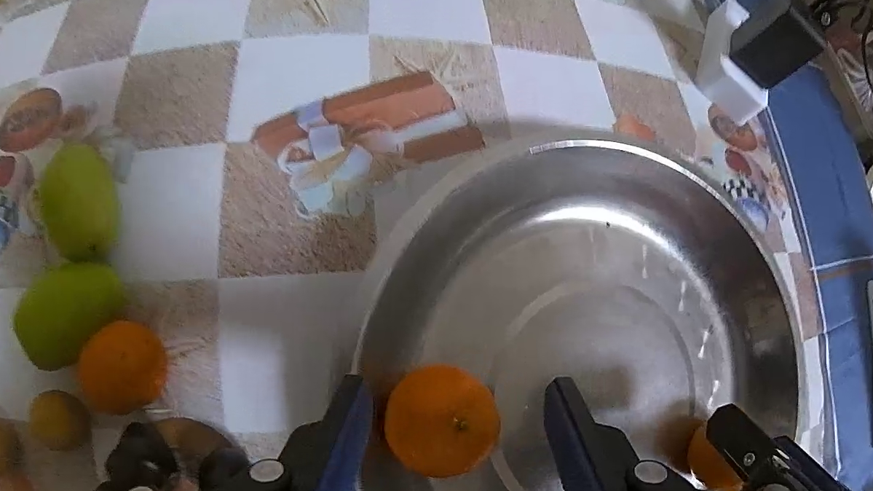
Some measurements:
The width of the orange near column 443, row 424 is 3.9cm.
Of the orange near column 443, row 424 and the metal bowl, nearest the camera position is the orange.
